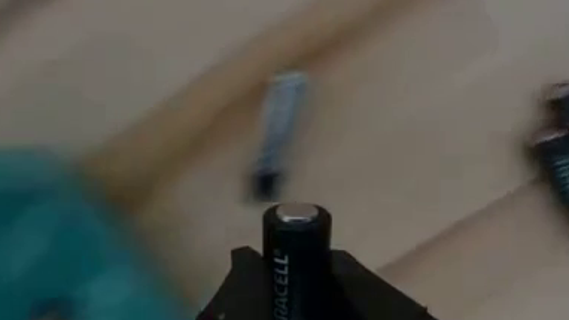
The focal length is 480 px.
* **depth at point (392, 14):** 15.9 cm
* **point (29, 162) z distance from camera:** 16.0 cm
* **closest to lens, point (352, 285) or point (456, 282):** point (352, 285)
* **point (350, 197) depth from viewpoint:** 17.0 cm
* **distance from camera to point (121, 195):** 16.6 cm
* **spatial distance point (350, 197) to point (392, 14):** 6.2 cm
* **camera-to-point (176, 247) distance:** 17.1 cm
